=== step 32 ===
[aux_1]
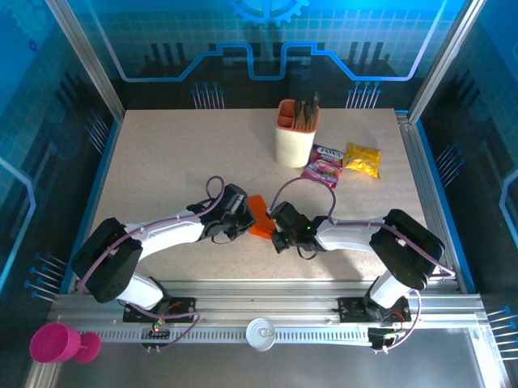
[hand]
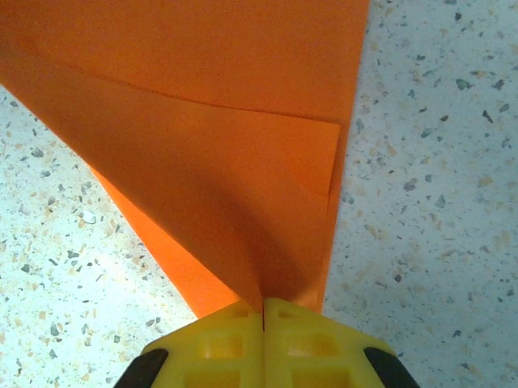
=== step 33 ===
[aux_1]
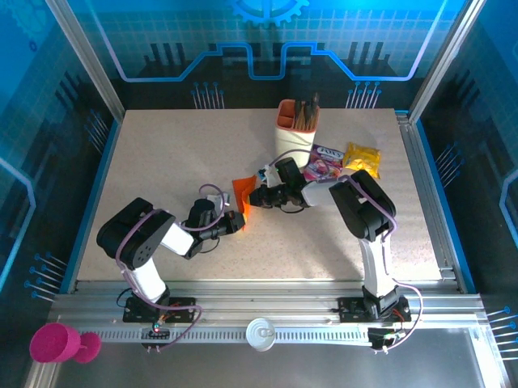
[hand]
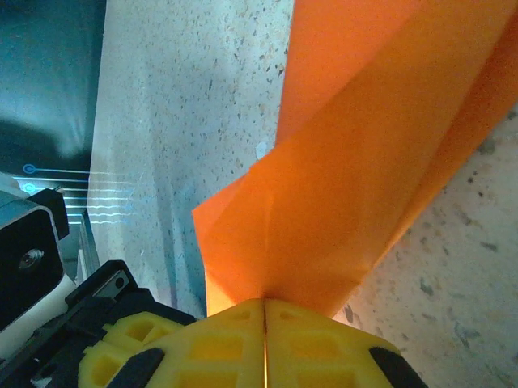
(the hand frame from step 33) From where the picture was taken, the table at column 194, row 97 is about one hundred ninety-one millimetres away.
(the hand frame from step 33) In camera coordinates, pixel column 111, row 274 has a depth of one hundred seventy-nine millimetres.
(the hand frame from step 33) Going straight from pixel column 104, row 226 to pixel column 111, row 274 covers two hundred seventy-six millimetres.
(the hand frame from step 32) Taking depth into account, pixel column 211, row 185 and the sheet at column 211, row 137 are fifteen millimetres apart.
